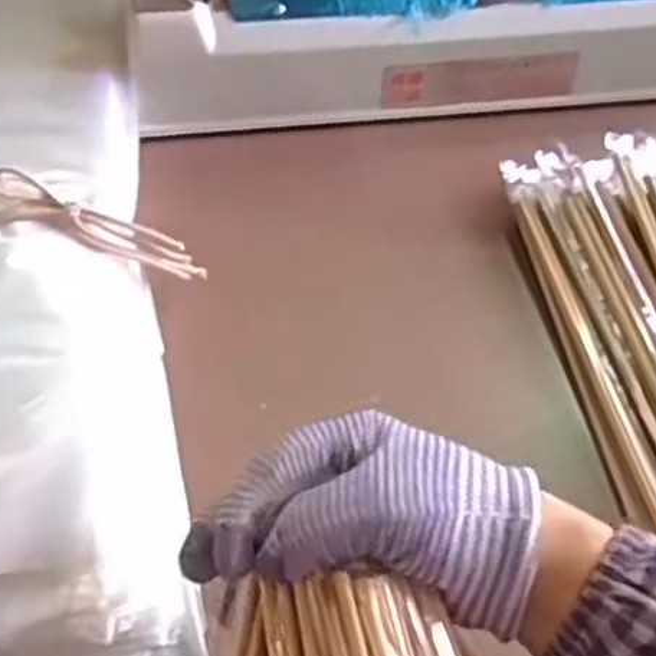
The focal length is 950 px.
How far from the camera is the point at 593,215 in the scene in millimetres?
551

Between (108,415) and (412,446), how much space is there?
185 mm

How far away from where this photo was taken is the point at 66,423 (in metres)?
0.448

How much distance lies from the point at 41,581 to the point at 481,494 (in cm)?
19.9

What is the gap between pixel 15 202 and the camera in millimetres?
503

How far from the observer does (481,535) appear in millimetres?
324

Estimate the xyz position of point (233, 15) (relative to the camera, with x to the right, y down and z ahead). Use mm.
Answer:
(-57, -189, 562)

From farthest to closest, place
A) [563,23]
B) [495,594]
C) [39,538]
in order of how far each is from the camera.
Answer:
[563,23] > [39,538] > [495,594]

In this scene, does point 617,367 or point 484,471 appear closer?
point 484,471

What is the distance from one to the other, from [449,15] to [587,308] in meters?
0.200

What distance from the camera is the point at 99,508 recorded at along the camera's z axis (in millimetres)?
438

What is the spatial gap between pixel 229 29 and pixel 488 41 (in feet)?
0.531

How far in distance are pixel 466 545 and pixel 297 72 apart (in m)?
0.350

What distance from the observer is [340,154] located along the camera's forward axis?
0.598 meters

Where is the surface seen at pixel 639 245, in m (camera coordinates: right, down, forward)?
(0.176, -0.047, 0.536)

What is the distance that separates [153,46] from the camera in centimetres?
55.2

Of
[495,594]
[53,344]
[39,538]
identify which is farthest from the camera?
[53,344]

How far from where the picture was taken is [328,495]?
328 millimetres

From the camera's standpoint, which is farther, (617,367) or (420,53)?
(420,53)

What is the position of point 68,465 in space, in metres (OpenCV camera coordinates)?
(-0.118, 0.062, 0.434)

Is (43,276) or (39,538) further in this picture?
(43,276)

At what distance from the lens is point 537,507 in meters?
0.327

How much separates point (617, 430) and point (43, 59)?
1.316ft
